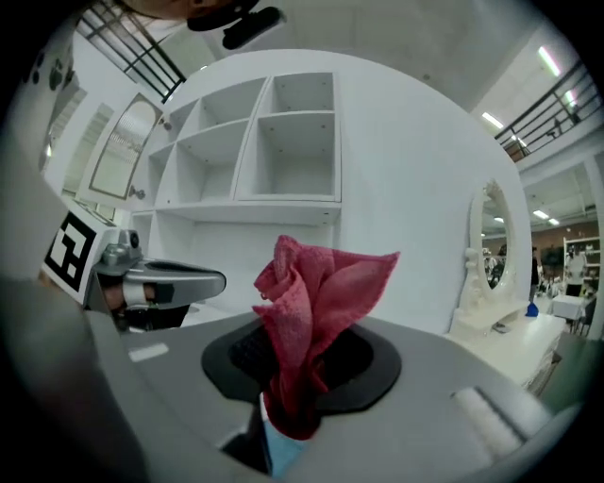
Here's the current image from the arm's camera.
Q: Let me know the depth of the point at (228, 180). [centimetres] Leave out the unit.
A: 58.0
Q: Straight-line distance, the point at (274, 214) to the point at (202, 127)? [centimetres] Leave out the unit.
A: 62.1
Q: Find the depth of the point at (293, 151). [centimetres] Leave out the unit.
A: 47.6
